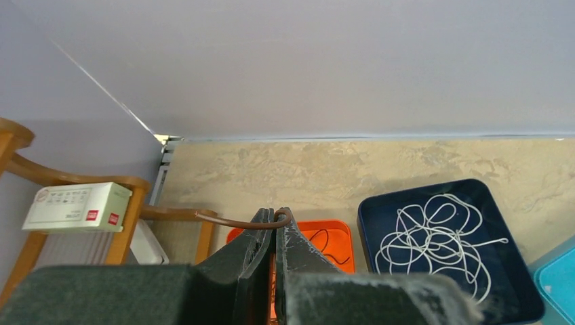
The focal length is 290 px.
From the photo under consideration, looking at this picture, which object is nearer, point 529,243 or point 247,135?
point 529,243

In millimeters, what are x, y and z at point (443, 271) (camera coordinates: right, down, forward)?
(217, 151, 412)

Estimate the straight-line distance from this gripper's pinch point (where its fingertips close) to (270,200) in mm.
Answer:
367

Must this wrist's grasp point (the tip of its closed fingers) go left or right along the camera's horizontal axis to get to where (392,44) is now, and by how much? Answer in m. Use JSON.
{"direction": "right", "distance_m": 0.132}

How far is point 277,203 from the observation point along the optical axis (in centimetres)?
50.7

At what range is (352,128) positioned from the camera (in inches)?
20.75

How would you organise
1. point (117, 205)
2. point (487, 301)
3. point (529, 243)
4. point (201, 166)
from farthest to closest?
point (201, 166), point (529, 243), point (487, 301), point (117, 205)

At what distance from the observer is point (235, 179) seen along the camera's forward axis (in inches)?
21.40

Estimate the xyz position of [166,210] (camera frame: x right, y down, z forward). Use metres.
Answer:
(-0.212, 0.076, 0.491)

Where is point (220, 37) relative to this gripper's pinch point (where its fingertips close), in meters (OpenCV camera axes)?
(-0.084, -0.188, 0.221)

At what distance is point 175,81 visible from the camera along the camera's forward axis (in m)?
0.46

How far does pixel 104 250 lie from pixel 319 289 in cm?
54.1

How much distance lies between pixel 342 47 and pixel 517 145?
353mm

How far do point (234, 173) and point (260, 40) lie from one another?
26.1 cm

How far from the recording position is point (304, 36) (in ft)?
1.17

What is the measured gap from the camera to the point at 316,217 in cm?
48.5

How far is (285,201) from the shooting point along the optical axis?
0.51 m

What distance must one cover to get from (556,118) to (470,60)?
0.22 metres

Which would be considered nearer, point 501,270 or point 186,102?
point 501,270

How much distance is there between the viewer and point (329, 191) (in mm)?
502

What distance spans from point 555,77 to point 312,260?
1.560ft

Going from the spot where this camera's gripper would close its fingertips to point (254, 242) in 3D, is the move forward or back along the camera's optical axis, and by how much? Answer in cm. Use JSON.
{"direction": "back", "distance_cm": 5.4}

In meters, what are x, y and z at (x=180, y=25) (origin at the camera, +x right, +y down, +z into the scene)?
(-0.138, -0.173, 0.358)

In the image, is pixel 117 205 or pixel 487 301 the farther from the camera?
pixel 487 301

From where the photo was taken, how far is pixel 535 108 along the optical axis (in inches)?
17.21

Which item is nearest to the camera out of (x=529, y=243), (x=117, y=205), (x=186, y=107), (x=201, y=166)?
(x=117, y=205)

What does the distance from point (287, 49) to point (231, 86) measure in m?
0.12
